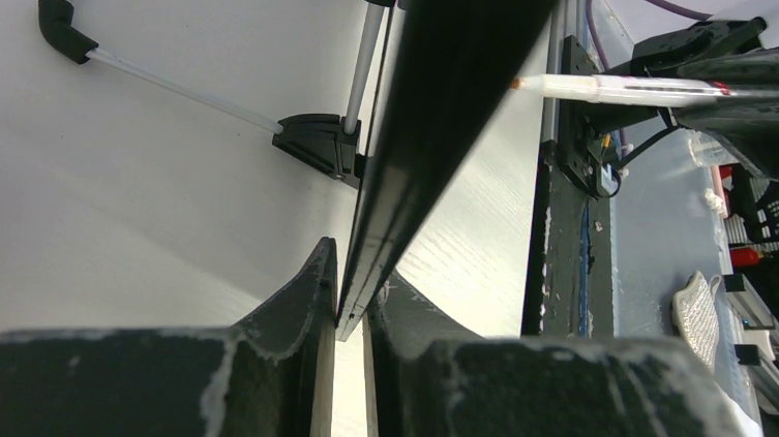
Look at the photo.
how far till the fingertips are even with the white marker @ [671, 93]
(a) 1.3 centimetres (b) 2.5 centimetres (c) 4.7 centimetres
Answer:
(c)
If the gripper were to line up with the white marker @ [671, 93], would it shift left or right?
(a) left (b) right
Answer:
(b)
